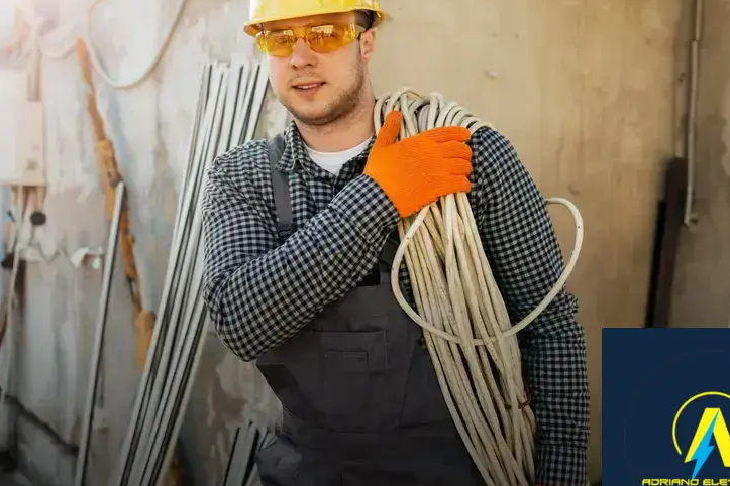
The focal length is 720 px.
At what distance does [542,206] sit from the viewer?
1212 mm

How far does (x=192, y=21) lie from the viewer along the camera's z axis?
72.1 inches

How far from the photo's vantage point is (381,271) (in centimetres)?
120

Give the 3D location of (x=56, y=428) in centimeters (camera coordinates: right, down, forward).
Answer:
(-84, 50, 195)

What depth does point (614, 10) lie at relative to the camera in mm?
1764

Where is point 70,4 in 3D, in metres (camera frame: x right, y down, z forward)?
(-0.80, -0.65, 1.94)

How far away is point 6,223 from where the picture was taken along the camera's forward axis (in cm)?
202

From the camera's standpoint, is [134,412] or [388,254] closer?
[388,254]

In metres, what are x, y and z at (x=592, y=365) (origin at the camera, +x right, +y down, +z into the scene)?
(0.57, 0.31, 1.80)

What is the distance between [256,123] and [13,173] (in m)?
0.76

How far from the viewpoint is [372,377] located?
115 centimetres

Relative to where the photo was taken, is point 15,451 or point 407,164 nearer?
point 407,164

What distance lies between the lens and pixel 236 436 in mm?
1751

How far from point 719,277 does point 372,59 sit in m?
0.98

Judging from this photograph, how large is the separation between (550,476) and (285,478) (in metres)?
0.44

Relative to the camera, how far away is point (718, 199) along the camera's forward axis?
5.72 ft

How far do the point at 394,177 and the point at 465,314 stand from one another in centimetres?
26

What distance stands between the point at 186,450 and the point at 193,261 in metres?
0.49

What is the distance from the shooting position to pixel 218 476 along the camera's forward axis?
179 cm

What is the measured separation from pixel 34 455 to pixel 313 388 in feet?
3.95
